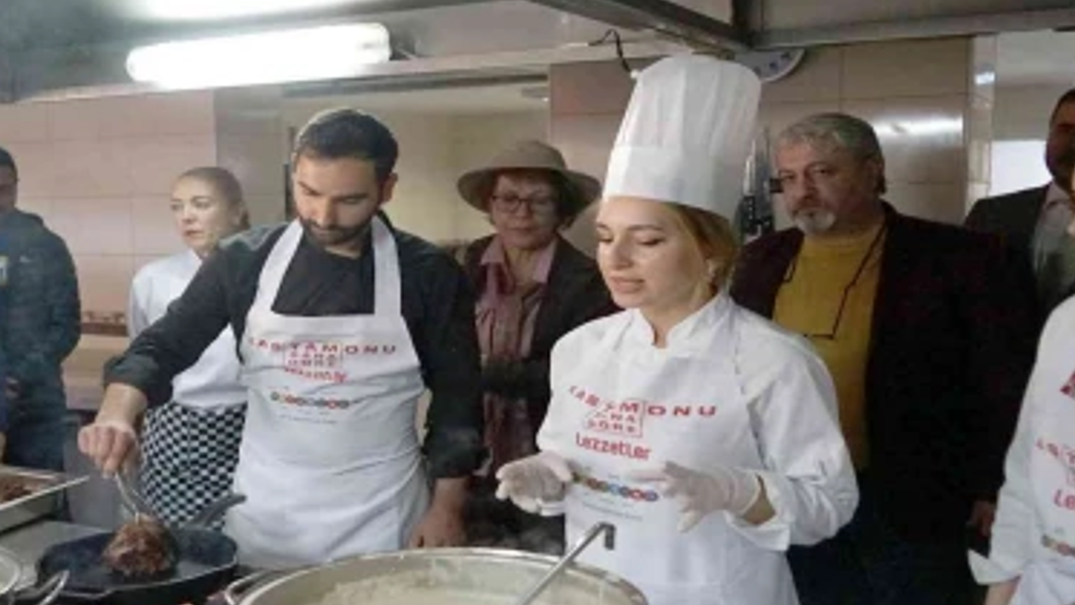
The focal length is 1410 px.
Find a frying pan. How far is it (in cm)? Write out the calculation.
Pixel: (142, 592)
Edge pixels: (41, 577), (234, 568)
Size in the image = sqrt((234 - 41)^2 + (577 - 568)^2) = 193 px
True size: about 27.5 cm
Distance = focal length * true size / size in the image = 1410 * 27.5 / 193 = 200.9 cm
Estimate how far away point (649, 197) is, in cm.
217.7
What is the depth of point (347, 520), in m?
2.73
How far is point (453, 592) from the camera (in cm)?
182.8
